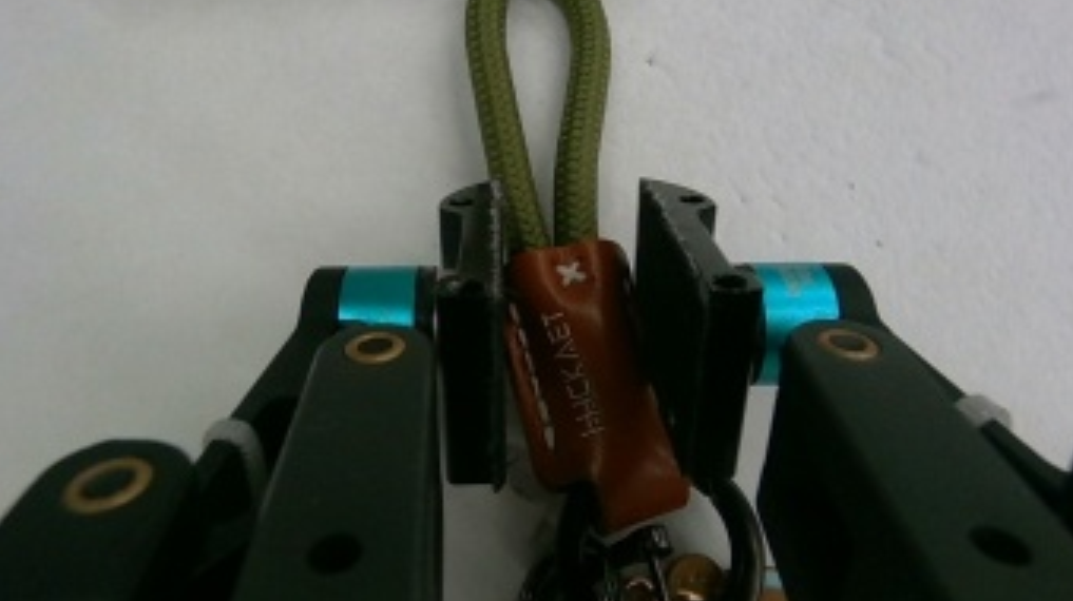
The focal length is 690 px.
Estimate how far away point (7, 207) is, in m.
0.111
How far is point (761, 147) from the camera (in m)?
0.125
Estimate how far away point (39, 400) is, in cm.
10.0
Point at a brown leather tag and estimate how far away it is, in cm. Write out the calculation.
Position in the image: (596, 438)
Opposite edges: (547, 248), (624, 526)
Apparent size = √((624 − 547)² + (526 − 248)²) = 288 px
Real size ≈ 3.8 cm
Depth = focal length × real size / apparent size = 690 × 3.8 / 288 = 9.1 cm
